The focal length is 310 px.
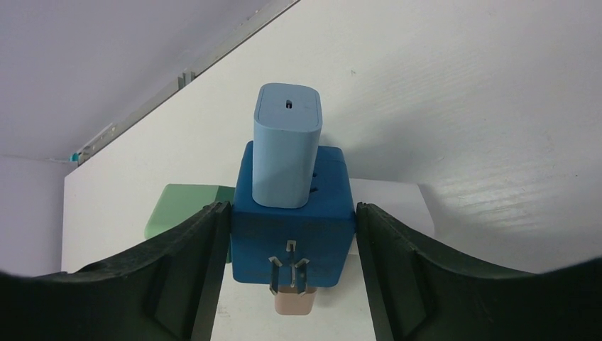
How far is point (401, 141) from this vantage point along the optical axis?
203 mm

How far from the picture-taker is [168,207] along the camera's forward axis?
0.166 meters

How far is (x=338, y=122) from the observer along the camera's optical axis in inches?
9.24

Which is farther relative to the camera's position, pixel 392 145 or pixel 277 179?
pixel 392 145

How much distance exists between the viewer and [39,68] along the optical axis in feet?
1.247

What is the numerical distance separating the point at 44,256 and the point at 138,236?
341 millimetres

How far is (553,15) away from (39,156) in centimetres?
80.5

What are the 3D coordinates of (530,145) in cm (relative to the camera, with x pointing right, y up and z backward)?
(12.1, 1.3, -15.9)

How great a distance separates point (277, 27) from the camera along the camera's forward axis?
0.290 m

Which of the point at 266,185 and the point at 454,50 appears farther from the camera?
the point at 454,50

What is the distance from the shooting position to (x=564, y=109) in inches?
5.99

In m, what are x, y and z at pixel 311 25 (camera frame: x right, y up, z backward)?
(0.011, 0.124, -0.264)

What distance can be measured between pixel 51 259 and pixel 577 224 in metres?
0.781

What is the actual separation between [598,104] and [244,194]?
17.2cm

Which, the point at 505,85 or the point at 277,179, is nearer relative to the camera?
the point at 277,179

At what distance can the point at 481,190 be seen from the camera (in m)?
0.171

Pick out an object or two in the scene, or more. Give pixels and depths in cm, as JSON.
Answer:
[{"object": "pink plug", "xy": [294, 304], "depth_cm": 18.6}, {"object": "light-blue plug", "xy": [286, 145], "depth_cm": 11.3}, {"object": "green plug", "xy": [184, 209], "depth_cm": 16.3}, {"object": "blue cube socket", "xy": [291, 220], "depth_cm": 13.1}]

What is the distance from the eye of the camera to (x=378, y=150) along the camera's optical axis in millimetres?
212
